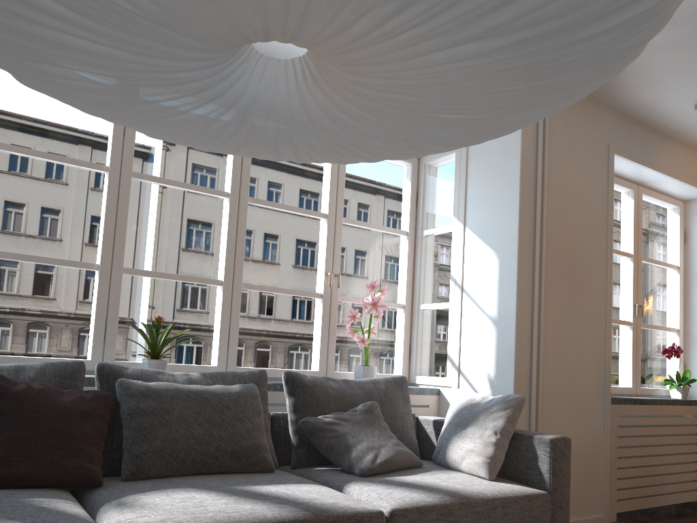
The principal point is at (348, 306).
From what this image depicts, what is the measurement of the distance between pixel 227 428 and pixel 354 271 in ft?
168

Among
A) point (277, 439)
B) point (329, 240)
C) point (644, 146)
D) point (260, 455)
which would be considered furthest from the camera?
point (644, 146)

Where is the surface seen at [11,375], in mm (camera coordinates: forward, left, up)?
(2380, 1331, -272)

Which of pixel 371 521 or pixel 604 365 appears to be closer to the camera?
pixel 371 521

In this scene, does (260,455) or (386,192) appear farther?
(386,192)

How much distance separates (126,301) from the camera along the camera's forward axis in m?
53.7

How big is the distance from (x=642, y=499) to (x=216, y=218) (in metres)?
51.8

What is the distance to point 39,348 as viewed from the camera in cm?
5174

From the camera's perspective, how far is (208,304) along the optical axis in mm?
52628

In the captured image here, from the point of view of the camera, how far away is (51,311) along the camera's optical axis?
2059 inches

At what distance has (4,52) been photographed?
1123 mm

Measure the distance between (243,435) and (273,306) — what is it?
50796mm

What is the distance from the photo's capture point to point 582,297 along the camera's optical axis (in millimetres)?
3912

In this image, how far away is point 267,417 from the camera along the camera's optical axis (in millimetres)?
2948

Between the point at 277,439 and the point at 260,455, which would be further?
the point at 277,439

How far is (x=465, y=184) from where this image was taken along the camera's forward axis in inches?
158

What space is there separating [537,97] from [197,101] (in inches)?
27.0

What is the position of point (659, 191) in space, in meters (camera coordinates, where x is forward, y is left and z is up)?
(4.92, -2.55, 0.95)

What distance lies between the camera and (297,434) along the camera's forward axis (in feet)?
9.79

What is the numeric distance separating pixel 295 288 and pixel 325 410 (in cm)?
5051

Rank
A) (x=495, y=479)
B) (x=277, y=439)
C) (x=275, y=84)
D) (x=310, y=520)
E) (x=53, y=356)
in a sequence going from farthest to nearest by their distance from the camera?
(x=53, y=356) > (x=277, y=439) > (x=495, y=479) > (x=310, y=520) > (x=275, y=84)

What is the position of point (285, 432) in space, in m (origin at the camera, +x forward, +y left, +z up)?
(3.08, 0.32, -0.64)

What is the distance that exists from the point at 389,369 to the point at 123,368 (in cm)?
5046
